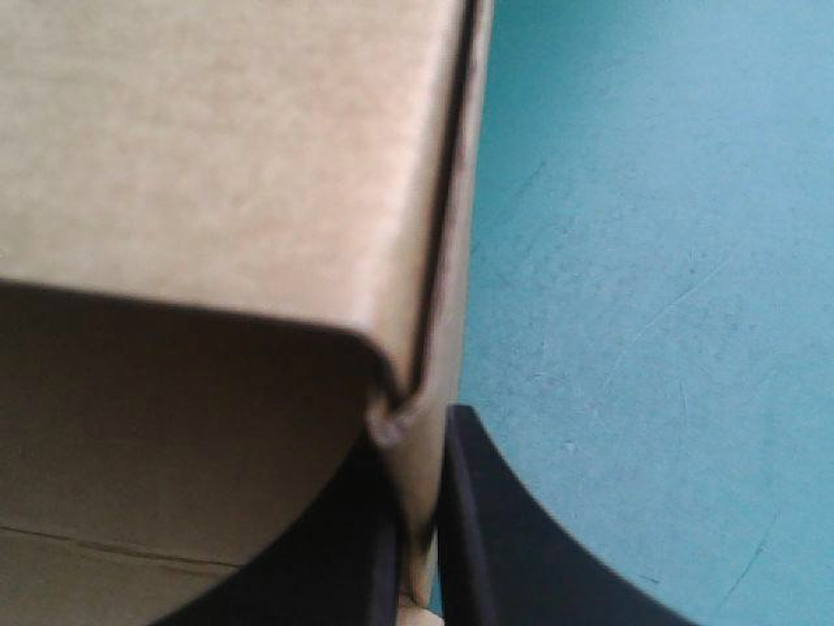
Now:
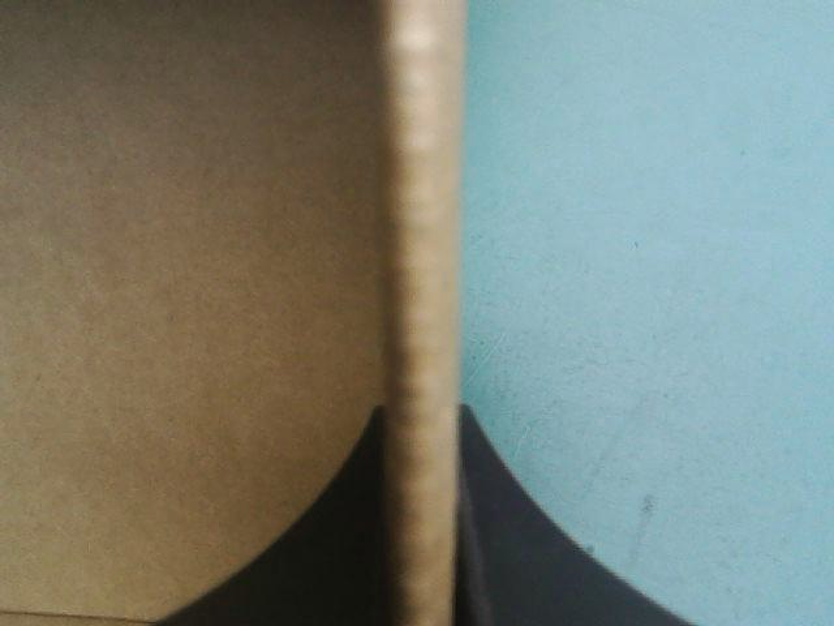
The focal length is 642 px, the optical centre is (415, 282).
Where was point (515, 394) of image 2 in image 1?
[740, 322]
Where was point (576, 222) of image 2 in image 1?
[829, 136]
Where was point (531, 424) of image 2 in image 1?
[763, 365]
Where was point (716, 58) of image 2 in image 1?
out of view
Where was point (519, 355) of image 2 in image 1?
[747, 274]
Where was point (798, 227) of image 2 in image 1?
out of view
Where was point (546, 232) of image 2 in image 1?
[788, 140]
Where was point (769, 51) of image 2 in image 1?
out of view
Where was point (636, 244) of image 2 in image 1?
out of view
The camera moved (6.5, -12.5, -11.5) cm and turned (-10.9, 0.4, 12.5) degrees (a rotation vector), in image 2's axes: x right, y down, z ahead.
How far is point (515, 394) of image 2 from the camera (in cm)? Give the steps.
In image 1: (740, 322)
Lens distortion: small
With the camera's turn undone = (740, 322) rotated by (10.9, -0.4, -12.5) degrees = (727, 128)
Shift in y = 128 - 394 = -266 px
Pixels from centre = 128 - 282 = -154 px
Depth = (focal length * move down - pixels from centre * move ahead) / shift = (642 * (-12.5) - (-154) * (-11.5)) / (-266) = (-8025 - 1771) / (-266) = -9796 / (-266) = 36.8 cm
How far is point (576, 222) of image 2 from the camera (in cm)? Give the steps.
In image 1: (829, 136)
Lens distortion: small
With the camera's turn undone = (829, 136) rotated by (10.9, -0.4, -12.5) degrees = (797, -93)
Shift in y = -93 - 222 = -315 px
Pixels from centre = -93 - 282 = -375 px
Depth = (focal length * move down - pixels from centre * move ahead) / shift = (642 * (-12.5) - (-375) * (-11.5)) / (-315) = (-8025 - 4312.5) / (-315) = -12337.5 / (-315) = 39.2 cm
